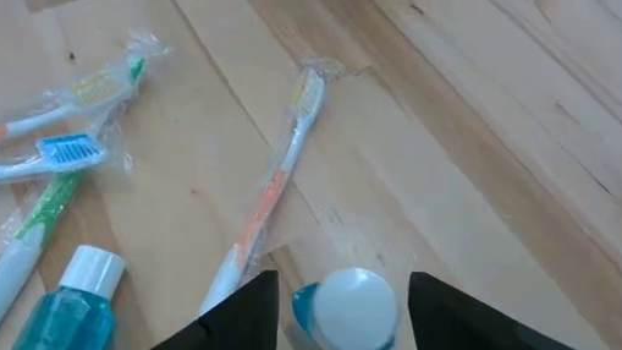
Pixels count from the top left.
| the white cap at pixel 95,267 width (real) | 2.3 centimeters |
